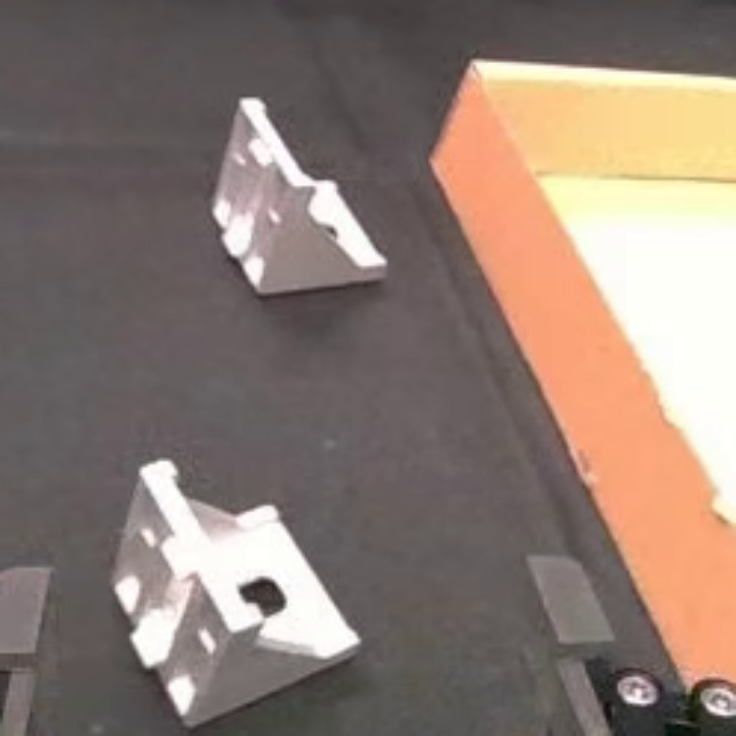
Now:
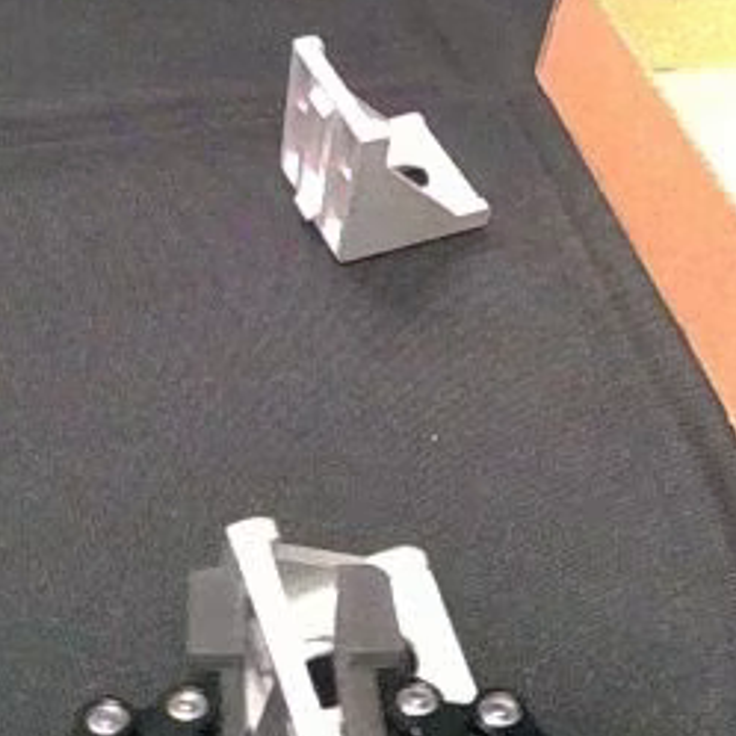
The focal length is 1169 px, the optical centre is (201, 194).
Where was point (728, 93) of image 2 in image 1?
[588, 199]
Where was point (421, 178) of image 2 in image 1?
[333, 233]
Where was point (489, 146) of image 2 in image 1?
[389, 217]
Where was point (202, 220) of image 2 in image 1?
[141, 246]
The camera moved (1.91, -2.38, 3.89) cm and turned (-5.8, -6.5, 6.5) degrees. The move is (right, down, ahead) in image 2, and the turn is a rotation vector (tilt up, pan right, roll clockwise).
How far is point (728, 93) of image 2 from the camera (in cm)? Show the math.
In image 1: (588, 199)
Lens distortion: small
Corrected for the turn = (588, 199) rotated by (5.8, 6.5, -6.5) degrees = (736, 24)
Shift in y = 24 - 93 = -69 px
Pixels from centre = 24 - 194 = -170 px
Depth = (focal length * move down - pixels from centre * move ahead) / shift = (1169 * (-2.38) - (-170) * 3.89) / (-69) = (-2782.22 - (-661.3)) / (-69) = -2120.92 / (-69) = 30.7 cm
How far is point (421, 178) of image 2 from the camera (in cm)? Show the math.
In image 1: (333, 233)
Lens distortion: small
Corrected for the turn = (333, 233) rotated by (5.8, 6.5, -6.5) degrees = (467, 91)
Shift in y = 91 - 178 = -87 px
Pixels from centre = 91 - 194 = -103 px
Depth = (focal length * move down - pixels from centre * move ahead) / shift = (1169 * (-2.38) - (-103) * 3.89) / (-87) = (-2782.22 - (-400.67)) / (-87) = -2381.55 / (-87) = 27.4 cm
